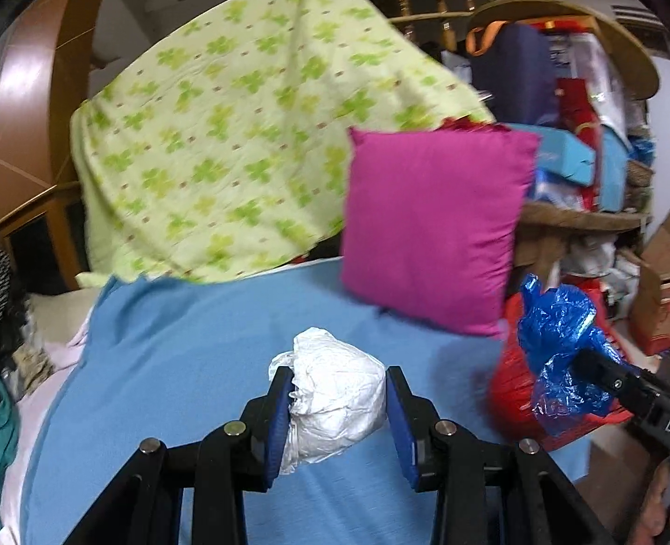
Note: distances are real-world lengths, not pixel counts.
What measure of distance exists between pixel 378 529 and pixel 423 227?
43.5 centimetres

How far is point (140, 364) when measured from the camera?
44.6cm

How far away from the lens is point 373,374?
0.362 ft

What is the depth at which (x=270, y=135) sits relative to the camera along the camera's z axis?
97.2 centimetres

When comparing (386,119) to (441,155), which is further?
(386,119)

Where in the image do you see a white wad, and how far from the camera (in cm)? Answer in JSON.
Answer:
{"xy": [336, 394], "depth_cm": 9.6}

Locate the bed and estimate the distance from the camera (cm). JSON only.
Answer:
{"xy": [196, 353], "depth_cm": 48.4}

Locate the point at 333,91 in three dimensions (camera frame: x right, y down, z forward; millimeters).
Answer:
(-5, -541, 732)

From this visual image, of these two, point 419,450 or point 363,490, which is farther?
point 363,490

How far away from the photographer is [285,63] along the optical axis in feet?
2.96

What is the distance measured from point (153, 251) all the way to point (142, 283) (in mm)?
266

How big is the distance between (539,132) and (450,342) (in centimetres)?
55.8

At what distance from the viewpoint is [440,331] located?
508mm

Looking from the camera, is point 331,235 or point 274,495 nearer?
point 274,495

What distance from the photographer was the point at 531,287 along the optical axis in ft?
0.54

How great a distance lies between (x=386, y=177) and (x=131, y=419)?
60.9 centimetres

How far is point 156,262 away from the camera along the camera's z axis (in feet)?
2.80

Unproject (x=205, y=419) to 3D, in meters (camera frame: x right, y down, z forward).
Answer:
(-0.189, 0.207, 0.344)

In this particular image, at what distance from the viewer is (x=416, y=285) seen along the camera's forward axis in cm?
48.9
